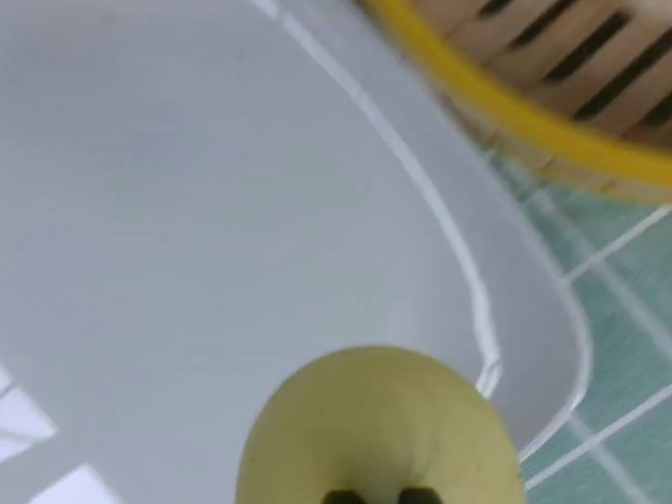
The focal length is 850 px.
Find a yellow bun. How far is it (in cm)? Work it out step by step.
Location: (378, 425)
Endpoints: (236, 491), (516, 459)
Size in the image = √((516 - 236)² + (491 - 459)²) = 282 px
Physical size ≈ 4.1 cm
Depth = focal length · physical size / size in the image = 850 · 4.1 / 282 = 12.4 cm
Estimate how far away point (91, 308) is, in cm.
29.4
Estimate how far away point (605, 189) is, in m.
0.250
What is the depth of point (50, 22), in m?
0.290
